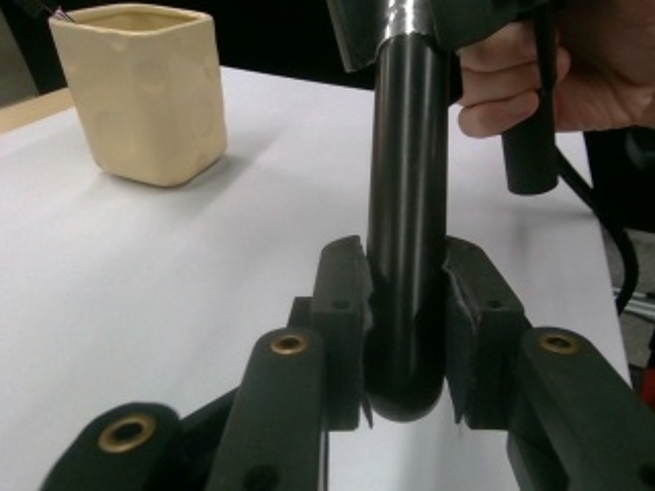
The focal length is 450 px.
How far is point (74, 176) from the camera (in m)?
0.333
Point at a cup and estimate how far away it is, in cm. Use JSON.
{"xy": [138, 50], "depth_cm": 26.5}
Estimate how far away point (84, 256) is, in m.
0.264
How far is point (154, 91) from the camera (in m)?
0.281
